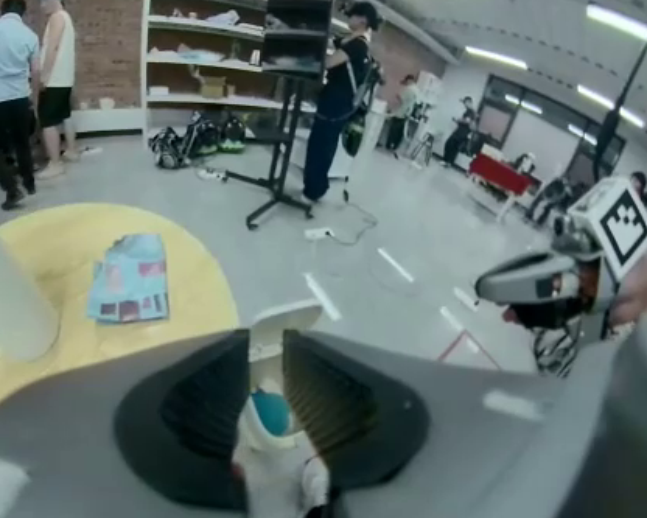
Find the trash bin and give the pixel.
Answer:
(266,417)

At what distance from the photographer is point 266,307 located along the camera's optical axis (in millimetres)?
1187

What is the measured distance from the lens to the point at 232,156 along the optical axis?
235.9 cm

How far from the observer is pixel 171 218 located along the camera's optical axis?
136.4cm

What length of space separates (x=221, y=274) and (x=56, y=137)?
8.007ft

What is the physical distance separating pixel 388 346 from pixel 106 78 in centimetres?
377.8

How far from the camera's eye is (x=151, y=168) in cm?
169.2

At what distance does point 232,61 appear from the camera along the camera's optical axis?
74.94 inches

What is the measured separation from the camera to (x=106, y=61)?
1.308 m

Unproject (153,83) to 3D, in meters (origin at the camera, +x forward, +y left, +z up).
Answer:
(1.791, 1.947, 2.079)

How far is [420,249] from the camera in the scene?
2071 millimetres

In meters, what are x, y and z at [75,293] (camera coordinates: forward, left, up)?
(0.229, 0.355, -0.072)

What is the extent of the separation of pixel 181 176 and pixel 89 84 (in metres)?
1.891

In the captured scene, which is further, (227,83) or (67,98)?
(227,83)

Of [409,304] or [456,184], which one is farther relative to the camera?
[456,184]

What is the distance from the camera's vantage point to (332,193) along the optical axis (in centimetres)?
234.7

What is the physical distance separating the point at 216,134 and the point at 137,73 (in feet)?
4.604

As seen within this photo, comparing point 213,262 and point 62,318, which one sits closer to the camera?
point 62,318
